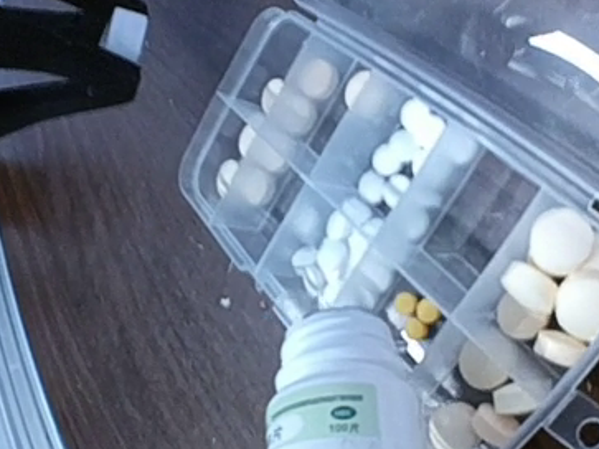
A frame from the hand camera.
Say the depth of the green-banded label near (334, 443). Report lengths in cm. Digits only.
8.2
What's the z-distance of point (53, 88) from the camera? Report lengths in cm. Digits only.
16.8
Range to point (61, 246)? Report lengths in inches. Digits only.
11.2
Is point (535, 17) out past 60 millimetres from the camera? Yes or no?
Yes.
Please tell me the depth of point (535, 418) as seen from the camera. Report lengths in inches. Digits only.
3.8
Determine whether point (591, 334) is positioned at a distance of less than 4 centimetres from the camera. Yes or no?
No.
